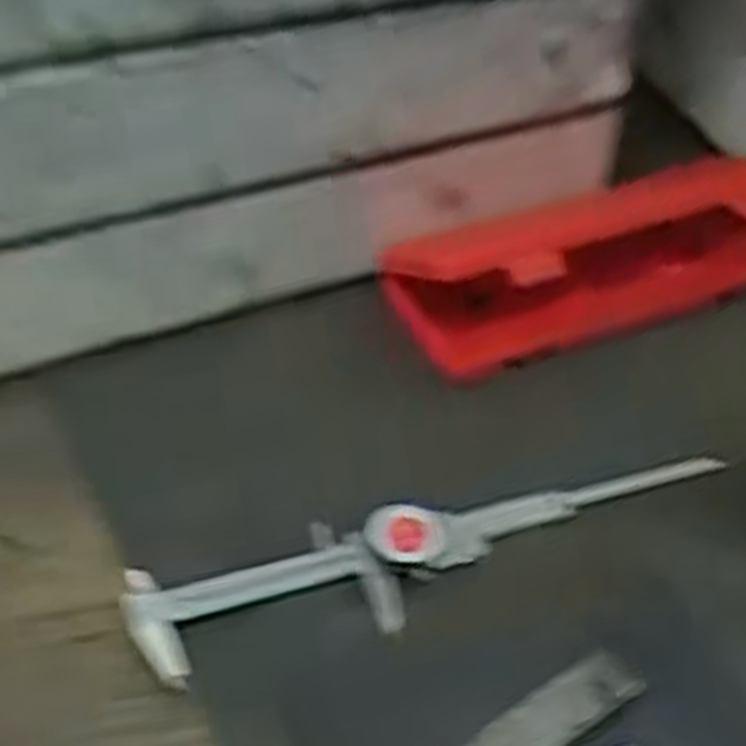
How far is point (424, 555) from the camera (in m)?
0.623
